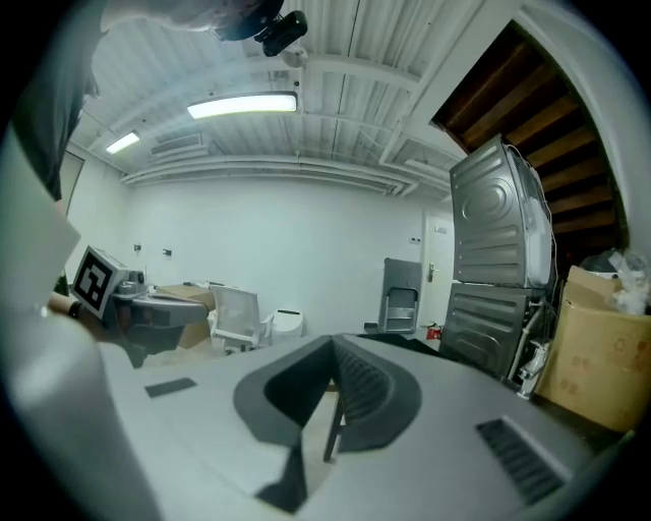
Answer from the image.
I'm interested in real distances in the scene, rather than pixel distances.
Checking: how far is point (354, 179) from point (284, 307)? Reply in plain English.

It's about 2.25 m.

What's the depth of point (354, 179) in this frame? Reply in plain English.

About 2.26 m.

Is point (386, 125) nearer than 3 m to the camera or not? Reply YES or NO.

YES

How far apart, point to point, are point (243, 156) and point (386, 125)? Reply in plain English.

Somewhere around 1.92 m.

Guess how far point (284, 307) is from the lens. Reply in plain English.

2.14 m.

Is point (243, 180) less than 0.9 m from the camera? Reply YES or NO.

NO

